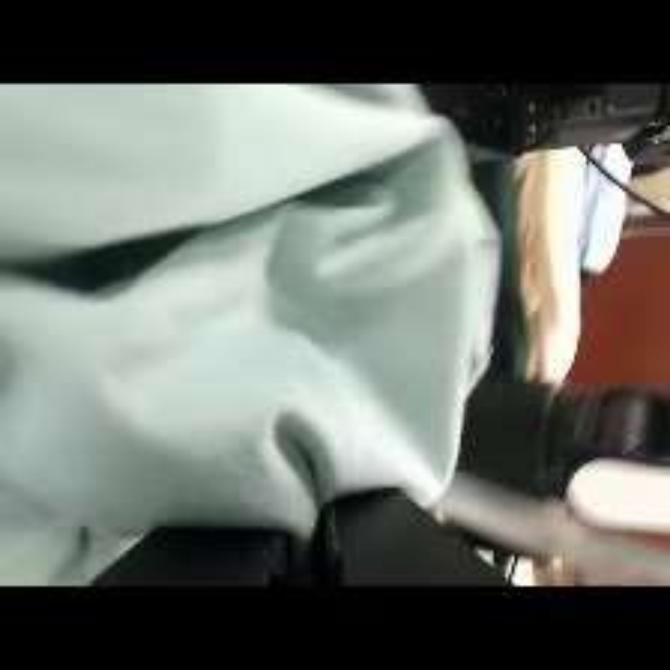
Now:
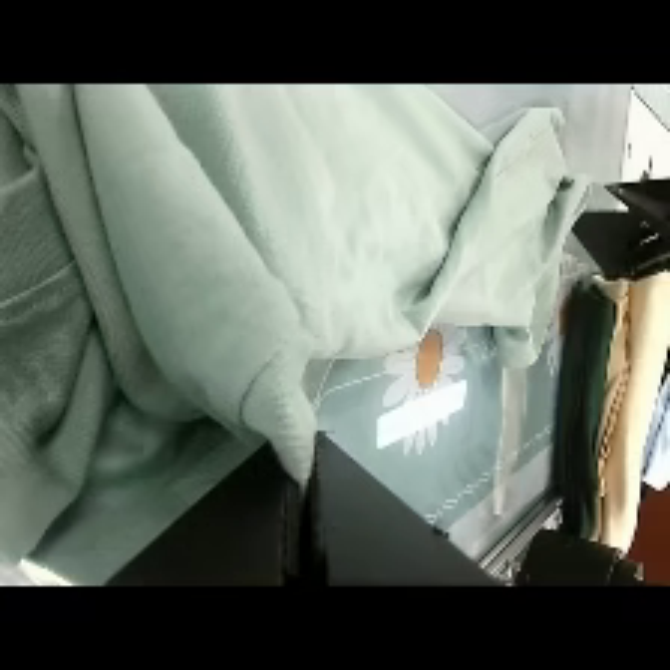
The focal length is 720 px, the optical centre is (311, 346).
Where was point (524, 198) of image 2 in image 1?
out of view
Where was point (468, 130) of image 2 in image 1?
out of view
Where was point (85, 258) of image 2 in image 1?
out of view
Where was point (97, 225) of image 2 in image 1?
out of view
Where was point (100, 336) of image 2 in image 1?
out of view
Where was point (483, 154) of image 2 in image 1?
out of view
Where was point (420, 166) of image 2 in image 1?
out of view
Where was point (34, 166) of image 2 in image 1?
out of view
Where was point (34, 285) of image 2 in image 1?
out of view
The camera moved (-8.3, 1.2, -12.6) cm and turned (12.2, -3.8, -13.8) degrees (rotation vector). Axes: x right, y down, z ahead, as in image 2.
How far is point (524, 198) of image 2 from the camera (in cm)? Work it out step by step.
Match in image 1: out of view, so can't triangulate
Estimated depth ≈ 50.7 cm
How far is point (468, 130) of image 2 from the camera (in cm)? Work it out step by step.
Match in image 1: out of view, so can't triangulate
Estimated depth ≈ 42.0 cm
